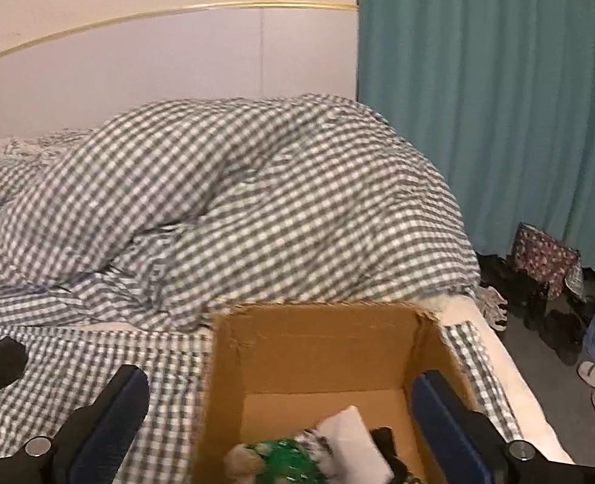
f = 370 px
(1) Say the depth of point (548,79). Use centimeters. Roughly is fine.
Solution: 128 centimeters
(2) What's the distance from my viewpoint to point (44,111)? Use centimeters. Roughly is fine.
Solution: 117 centimeters
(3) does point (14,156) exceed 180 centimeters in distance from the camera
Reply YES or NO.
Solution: NO
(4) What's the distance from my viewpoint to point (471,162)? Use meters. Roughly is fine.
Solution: 1.49 meters
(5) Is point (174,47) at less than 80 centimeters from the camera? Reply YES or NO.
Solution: NO
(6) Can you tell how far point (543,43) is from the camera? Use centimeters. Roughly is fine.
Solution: 120 centimeters
